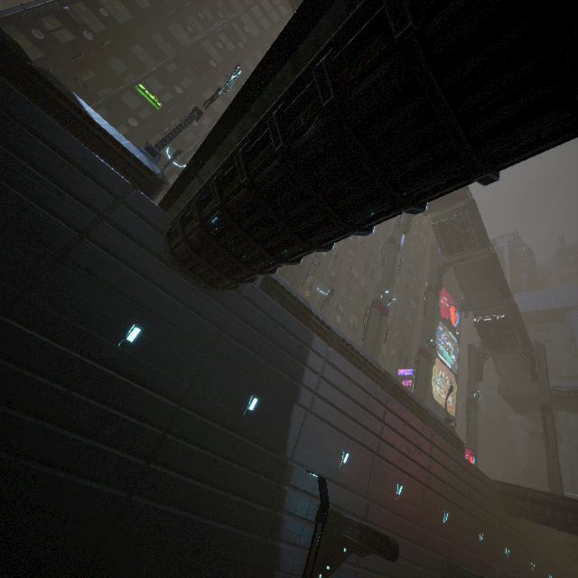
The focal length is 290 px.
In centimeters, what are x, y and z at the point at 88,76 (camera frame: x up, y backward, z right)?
(1624, -2206, -1534)

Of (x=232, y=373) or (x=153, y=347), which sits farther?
(x=232, y=373)

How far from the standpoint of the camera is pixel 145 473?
9422 mm

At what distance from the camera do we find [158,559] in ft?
30.5

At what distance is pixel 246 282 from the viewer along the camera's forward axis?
35.6 ft

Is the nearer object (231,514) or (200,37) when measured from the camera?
(231,514)

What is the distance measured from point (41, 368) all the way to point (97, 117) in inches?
384

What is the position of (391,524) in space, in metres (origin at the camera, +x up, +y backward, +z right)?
(-13.24, -16.27, 5.77)

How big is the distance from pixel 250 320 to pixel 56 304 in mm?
6960

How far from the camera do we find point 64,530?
8.06 metres

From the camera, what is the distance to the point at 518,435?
57.1m

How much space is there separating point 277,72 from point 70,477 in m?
11.9

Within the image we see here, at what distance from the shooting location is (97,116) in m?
11.7

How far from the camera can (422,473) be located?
1919 cm

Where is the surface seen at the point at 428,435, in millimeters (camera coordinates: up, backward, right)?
(-10497, -20672, 9981)

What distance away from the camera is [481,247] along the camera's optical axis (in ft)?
114

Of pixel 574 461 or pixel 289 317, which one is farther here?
pixel 574 461

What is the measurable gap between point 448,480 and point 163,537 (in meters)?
20.5

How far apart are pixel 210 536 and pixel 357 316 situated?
29.3 m

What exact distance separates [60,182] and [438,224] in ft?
121

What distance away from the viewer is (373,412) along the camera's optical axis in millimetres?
17328

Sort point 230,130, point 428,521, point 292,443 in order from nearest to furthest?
1. point 230,130
2. point 292,443
3. point 428,521

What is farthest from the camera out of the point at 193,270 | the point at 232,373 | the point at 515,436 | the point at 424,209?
the point at 515,436
